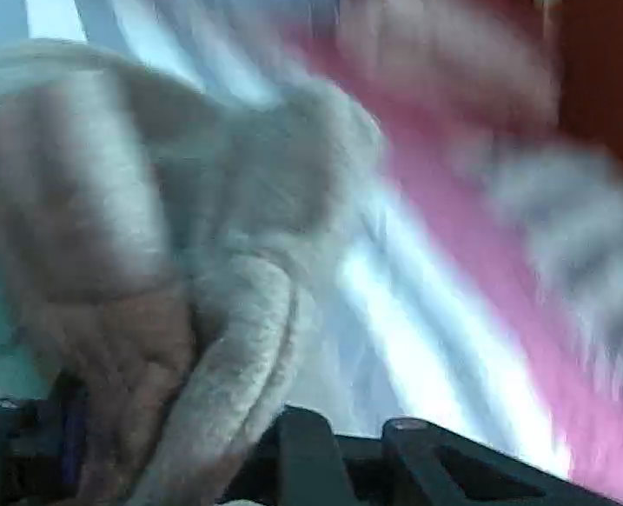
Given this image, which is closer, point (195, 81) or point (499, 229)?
point (195, 81)

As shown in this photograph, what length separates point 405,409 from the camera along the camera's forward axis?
37.7 cm

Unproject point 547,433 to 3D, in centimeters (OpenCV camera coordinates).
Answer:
(18.6, 13.4, 45.3)

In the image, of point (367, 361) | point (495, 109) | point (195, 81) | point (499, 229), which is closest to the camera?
point (367, 361)

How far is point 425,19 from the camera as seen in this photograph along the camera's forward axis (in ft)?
3.083

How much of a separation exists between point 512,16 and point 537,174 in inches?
14.29

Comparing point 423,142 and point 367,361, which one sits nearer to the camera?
point 367,361

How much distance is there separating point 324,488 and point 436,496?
0.015 m

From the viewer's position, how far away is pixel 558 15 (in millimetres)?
1140

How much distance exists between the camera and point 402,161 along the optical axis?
706 millimetres

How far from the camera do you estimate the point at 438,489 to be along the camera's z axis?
0.081 m

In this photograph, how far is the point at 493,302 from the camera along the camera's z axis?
1.849ft

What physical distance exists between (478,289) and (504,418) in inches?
6.20

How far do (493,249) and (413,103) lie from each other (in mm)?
332

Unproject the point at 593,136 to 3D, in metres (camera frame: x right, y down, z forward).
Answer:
(0.517, -0.194, 1.060)

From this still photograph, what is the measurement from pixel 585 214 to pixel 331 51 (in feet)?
1.381

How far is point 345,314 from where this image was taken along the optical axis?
0.416 m

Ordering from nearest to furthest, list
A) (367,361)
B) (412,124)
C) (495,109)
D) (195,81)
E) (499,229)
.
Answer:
(367,361)
(195,81)
(499,229)
(412,124)
(495,109)

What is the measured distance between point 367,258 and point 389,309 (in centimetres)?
5.5

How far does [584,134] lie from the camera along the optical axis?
1.077 m

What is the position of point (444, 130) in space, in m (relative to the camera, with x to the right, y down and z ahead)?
(0.196, -0.170, 0.900)

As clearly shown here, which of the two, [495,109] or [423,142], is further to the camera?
[495,109]

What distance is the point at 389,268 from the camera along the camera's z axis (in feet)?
1.633
